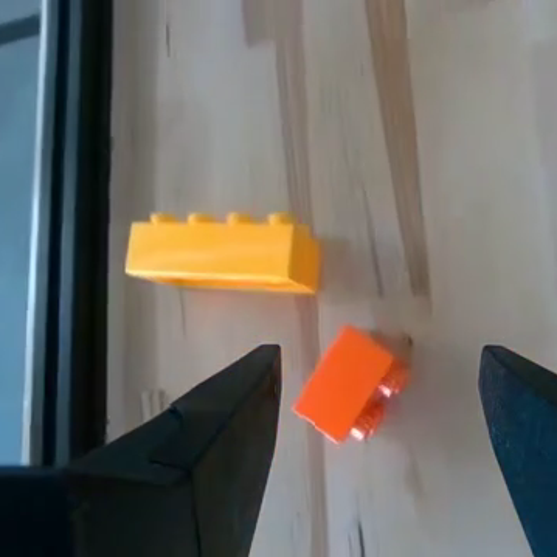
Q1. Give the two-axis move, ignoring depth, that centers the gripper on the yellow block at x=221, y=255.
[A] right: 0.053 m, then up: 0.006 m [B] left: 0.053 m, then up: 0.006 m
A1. [B]

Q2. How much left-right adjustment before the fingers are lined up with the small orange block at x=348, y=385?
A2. Left: 0.009 m

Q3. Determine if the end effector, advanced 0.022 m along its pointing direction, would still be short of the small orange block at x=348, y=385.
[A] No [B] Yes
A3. [B]

